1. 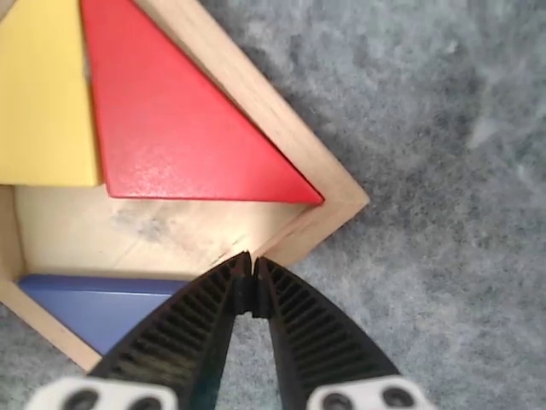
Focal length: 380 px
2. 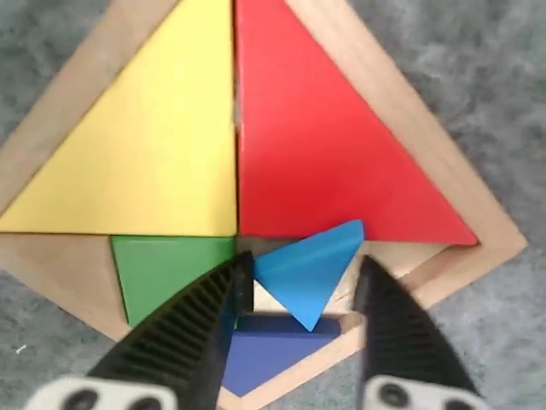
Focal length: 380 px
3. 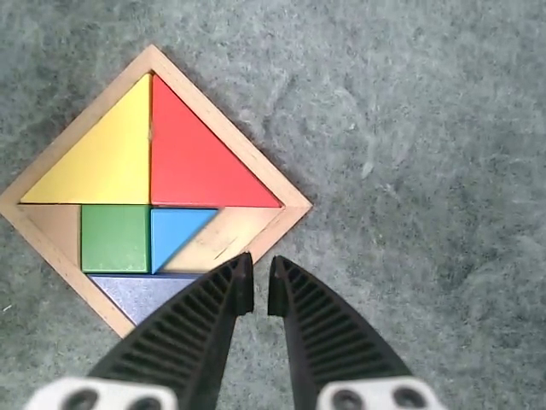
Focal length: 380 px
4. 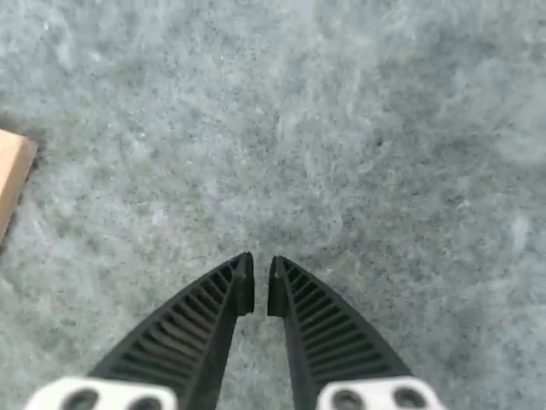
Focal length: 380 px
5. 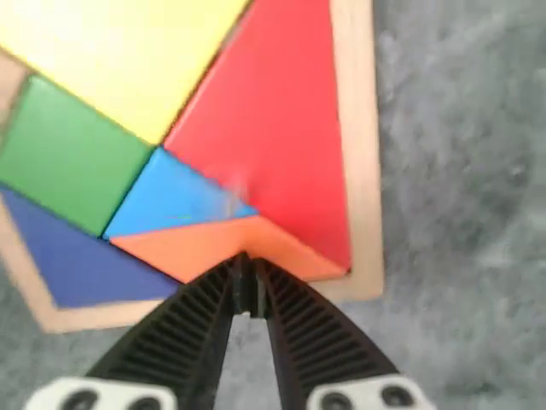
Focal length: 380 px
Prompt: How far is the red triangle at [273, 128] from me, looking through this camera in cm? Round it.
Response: 11

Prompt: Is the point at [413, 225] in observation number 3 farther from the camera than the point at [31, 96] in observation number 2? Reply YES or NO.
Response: YES

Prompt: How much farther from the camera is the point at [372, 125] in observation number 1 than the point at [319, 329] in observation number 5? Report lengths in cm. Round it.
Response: 3

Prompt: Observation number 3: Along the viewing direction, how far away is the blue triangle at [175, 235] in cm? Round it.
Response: 20

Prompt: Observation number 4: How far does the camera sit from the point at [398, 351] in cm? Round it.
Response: 14

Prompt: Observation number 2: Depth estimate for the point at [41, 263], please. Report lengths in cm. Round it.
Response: 11

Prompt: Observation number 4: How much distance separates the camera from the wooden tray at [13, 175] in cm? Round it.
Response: 14

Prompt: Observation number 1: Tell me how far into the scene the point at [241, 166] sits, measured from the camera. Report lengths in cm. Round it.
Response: 12

